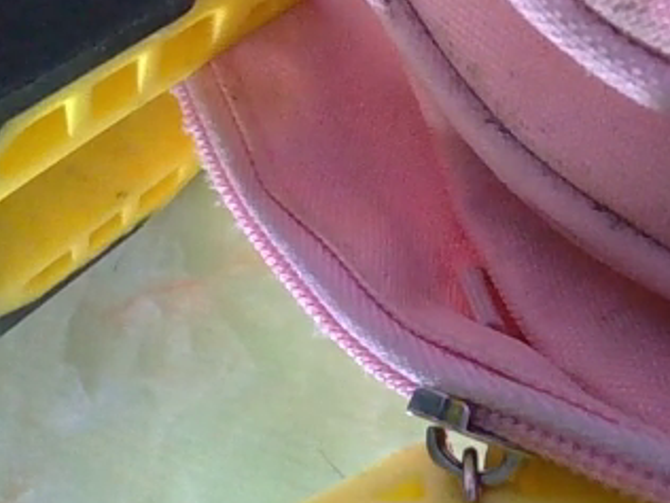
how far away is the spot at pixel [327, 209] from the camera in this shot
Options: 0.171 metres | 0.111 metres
0.111 metres
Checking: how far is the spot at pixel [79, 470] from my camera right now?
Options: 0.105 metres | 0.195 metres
0.195 metres
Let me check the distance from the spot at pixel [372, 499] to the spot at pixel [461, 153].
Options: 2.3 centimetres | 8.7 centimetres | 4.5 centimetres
4.5 centimetres
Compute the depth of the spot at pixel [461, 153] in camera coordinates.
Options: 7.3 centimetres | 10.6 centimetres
10.6 centimetres
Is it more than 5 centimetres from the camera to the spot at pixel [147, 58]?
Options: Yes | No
Yes
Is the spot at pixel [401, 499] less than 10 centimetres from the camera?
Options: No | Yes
Yes
